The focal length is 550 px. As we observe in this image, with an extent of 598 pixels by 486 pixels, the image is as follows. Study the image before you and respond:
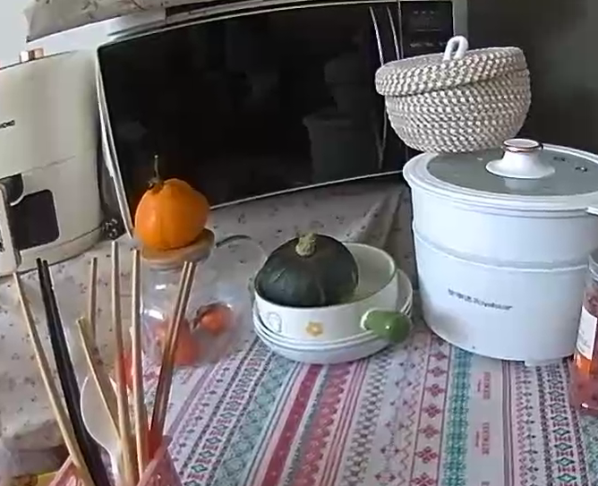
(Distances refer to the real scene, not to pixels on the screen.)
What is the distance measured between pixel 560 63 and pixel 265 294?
0.552 metres

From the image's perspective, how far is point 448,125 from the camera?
54.9 centimetres

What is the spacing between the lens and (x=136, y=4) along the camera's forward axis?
0.559 meters

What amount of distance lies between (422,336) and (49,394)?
38.3 centimetres

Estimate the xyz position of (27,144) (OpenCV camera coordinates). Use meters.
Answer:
(-0.361, -0.152, 0.670)

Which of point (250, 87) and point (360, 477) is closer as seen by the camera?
point (360, 477)

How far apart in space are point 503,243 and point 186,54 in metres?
0.424

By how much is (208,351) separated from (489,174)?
1.162 feet

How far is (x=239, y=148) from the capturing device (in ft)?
2.266

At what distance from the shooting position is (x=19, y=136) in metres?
0.662

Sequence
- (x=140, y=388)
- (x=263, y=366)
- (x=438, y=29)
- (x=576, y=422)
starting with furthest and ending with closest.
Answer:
(x=438, y=29) > (x=263, y=366) > (x=576, y=422) > (x=140, y=388)

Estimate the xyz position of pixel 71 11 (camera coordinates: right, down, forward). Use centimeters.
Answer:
(-25.2, -26.7, 53.3)

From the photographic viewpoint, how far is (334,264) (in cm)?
55.1

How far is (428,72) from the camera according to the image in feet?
1.722

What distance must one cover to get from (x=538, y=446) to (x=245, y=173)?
47.8 cm

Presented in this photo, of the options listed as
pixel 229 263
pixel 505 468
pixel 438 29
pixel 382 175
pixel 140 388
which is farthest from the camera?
pixel 382 175

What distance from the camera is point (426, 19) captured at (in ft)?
2.187

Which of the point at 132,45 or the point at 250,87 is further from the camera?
the point at 250,87

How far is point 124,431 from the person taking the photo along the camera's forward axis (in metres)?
0.334

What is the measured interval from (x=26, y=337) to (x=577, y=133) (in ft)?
2.728

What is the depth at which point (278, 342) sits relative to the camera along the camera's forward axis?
0.546 metres

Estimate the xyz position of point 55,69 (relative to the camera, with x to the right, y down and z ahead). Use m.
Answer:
(-0.329, -0.251, 0.671)

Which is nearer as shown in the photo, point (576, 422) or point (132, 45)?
point (576, 422)
